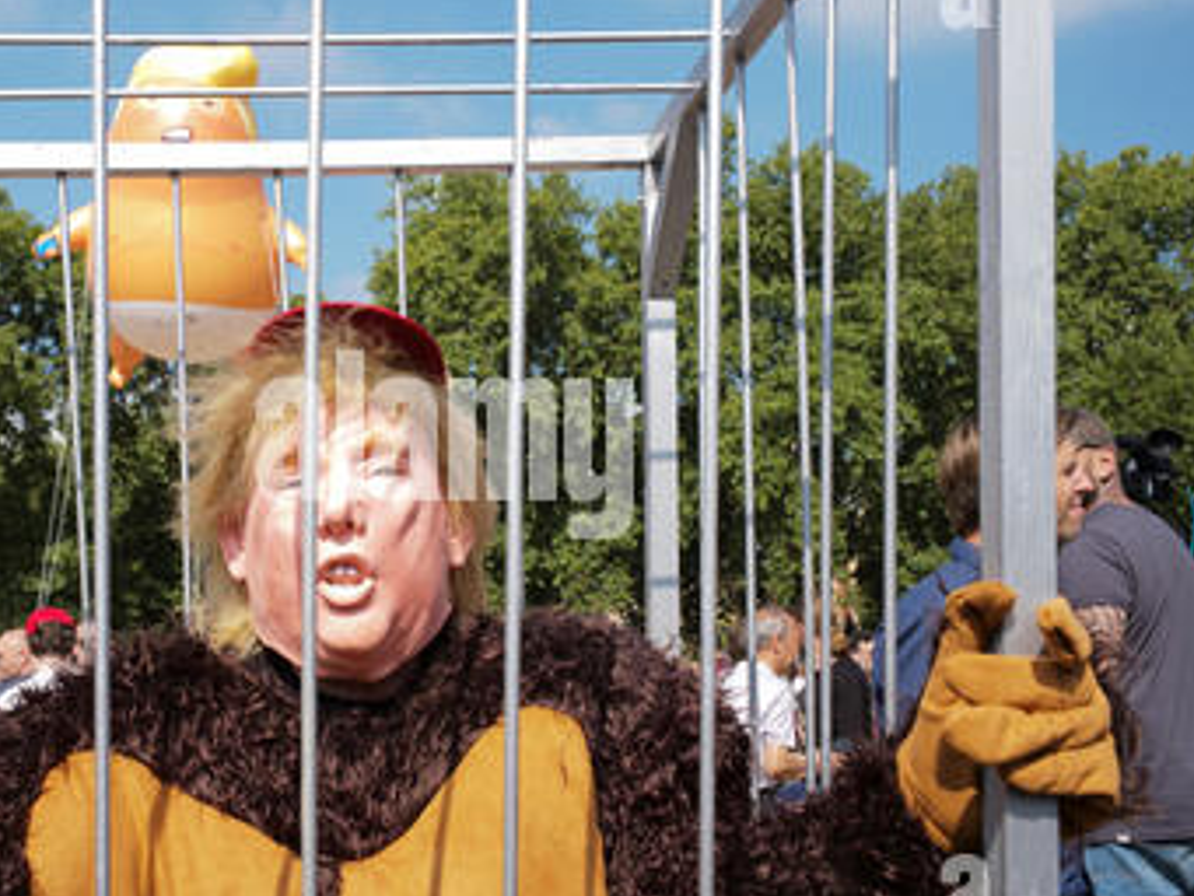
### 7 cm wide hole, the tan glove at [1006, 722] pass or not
no

